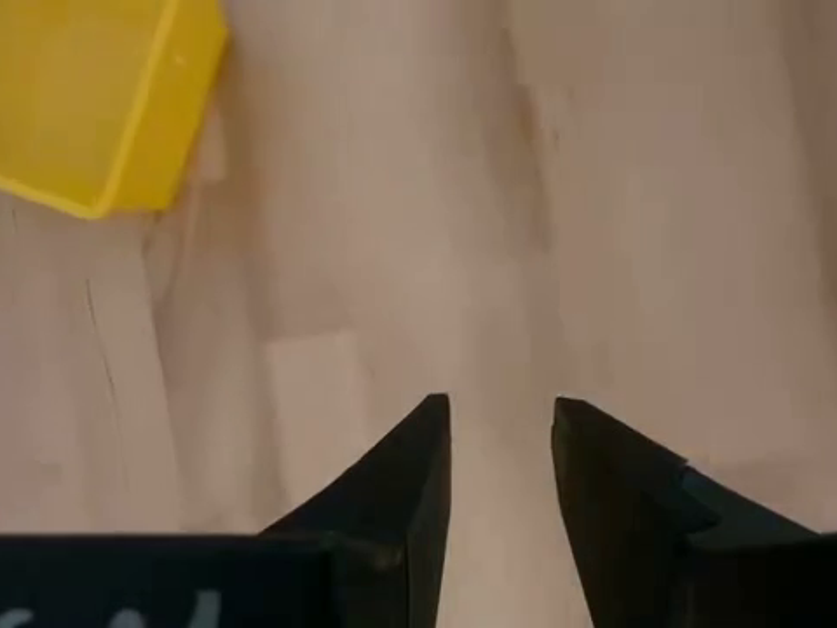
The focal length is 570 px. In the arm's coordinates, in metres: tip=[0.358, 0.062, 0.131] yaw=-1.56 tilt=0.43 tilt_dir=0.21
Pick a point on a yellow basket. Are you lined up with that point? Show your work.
Yellow basket: pixel (58, 86)
Where the gripper would land: (508, 378)
Gap right in the image: about -0.210 m
Gap up in the image: about 0.135 m
Image right, in the arm's axes = (cos(yaw), sin(yaw)) = (cos(-1.56), sin(-1.56)) = (0.011, -1.000)
Image up, in the arm's axes = (-sin(yaw), cos(yaw)) = (1.000, 0.011)
Move = gap right * image right + gap up * image up = -0.210 * (0.011, -1.000) + 0.135 * (1.000, 0.011) = (0.133, 0.211) m
Goal = tip + move = (0.358, 0.062) + (0.133, 0.211) = (0.491, 0.273) m
Length of the move = sqrt(0.133^2 + 0.211^2) = 0.249 m
Lined up (within 0.02 m)? 0.249 >= 0.02, so no
